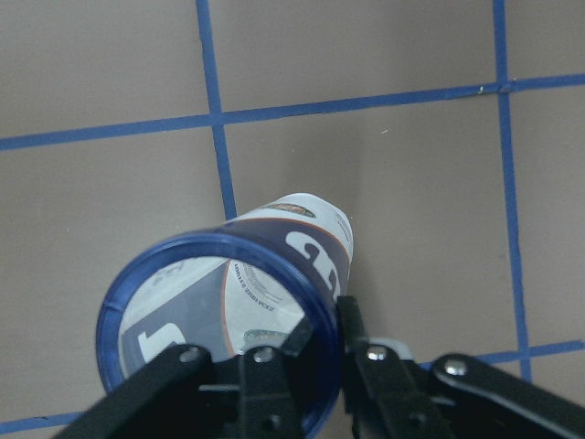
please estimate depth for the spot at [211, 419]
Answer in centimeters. About 10.3 centimeters
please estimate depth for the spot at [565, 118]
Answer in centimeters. About 36.6 centimeters
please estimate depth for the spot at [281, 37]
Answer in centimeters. About 35.0 centimeters
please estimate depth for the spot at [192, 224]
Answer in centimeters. About 36.1 centimeters
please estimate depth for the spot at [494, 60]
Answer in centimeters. About 35.9 centimeters
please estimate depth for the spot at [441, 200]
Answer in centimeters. About 36.8 centimeters
